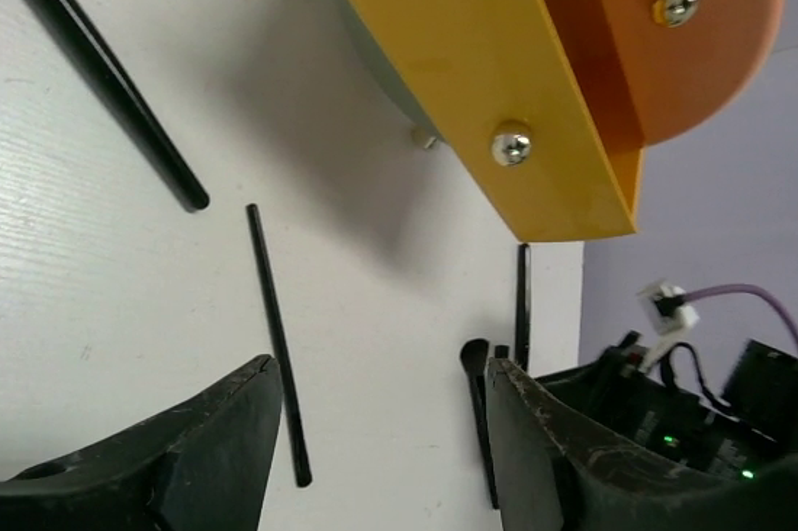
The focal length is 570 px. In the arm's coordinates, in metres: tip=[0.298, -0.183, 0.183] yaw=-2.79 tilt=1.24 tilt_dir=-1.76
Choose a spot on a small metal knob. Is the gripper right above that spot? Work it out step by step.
Small metal knob: at (511, 147)
Going straight down, the gripper lands at: (63, 358)
Gap right in the picture ≈ 0.145 m
Gap up in the picture ≈ 0.107 m
Picture right, in the arm's axes = (cos(yaw), sin(yaw)) = (cos(-2.79), sin(-2.79)) = (-0.939, -0.344)
Picture up, in the arm's axes = (-sin(yaw), cos(yaw)) = (0.344, -0.939)
Move = gap right * picture right + gap up * picture up = 0.145 * (-0.939, -0.344) + 0.107 * (0.344, -0.939) = (-0.099, -0.150) m
Goal = tip + move = (0.298, -0.183) + (-0.099, -0.150) = (0.199, -0.333) m
Length of the move = sqrt((-0.099)^2 + (-0.150)^2) = 0.180 m
Lined up (within 0.02 m)? 0.180 >= 0.02, so no
